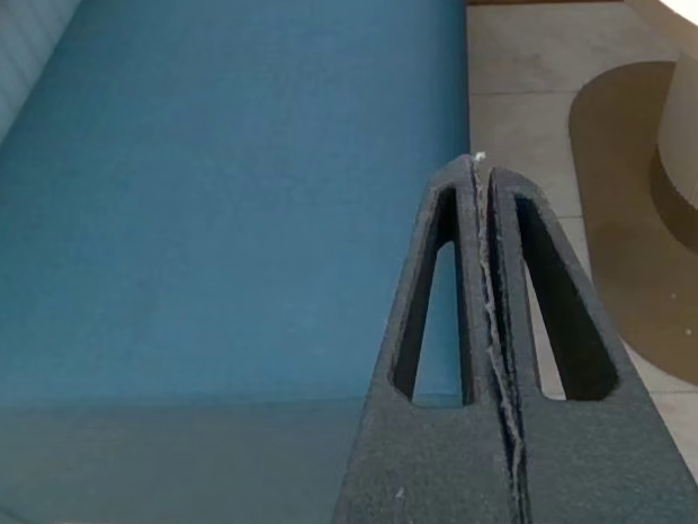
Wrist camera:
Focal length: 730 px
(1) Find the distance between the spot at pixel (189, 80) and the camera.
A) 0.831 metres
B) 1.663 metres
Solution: A) 0.831 metres
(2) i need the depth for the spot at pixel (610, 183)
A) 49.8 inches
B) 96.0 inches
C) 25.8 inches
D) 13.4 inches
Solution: A) 49.8 inches
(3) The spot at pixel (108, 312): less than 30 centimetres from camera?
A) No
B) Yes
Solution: A) No
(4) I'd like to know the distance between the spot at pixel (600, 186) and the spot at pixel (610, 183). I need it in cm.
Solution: 2.0 centimetres.
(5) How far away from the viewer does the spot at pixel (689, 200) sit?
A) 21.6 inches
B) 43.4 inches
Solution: B) 43.4 inches
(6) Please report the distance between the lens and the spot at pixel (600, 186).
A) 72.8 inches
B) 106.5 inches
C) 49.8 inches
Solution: C) 49.8 inches
